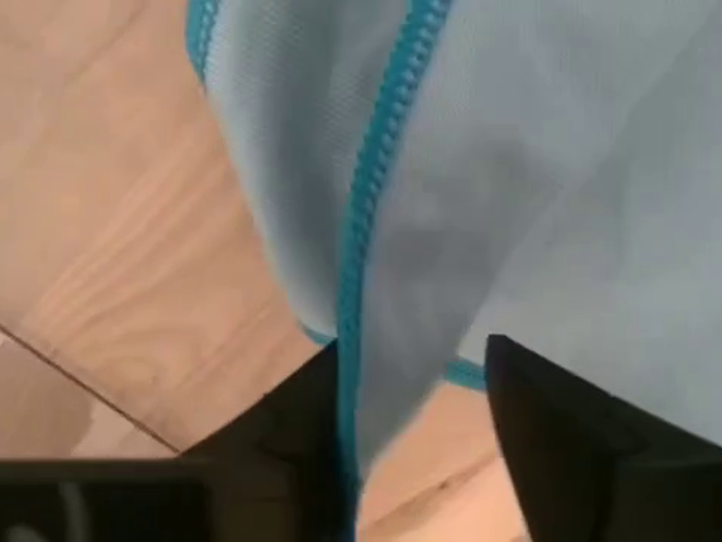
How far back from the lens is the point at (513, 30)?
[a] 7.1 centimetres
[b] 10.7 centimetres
[b]
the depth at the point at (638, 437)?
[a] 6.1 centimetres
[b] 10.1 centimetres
[a]
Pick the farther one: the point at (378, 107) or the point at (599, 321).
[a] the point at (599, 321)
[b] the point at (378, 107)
[a]
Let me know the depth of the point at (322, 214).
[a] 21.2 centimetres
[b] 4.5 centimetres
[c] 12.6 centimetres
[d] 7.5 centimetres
[c]
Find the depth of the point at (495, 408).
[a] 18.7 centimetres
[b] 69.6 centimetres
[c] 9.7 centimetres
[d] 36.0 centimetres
[c]
